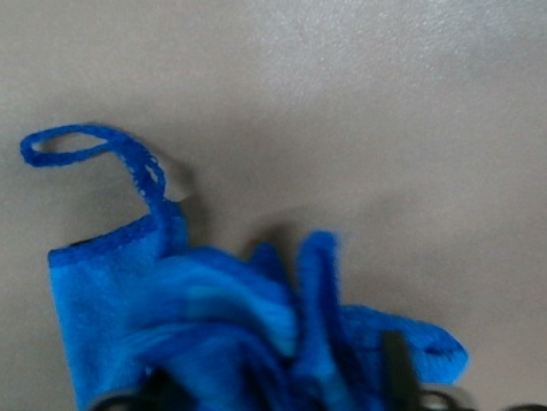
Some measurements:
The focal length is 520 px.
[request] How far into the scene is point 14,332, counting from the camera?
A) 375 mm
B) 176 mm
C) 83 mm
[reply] B) 176 mm
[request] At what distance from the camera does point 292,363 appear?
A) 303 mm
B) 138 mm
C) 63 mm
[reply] B) 138 mm
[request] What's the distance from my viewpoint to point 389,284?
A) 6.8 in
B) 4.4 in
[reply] A) 6.8 in
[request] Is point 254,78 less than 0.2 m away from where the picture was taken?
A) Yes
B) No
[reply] A) Yes
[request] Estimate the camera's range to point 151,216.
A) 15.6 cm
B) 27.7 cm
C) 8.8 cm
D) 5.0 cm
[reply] A) 15.6 cm
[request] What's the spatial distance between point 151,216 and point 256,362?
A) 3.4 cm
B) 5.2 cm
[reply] B) 5.2 cm
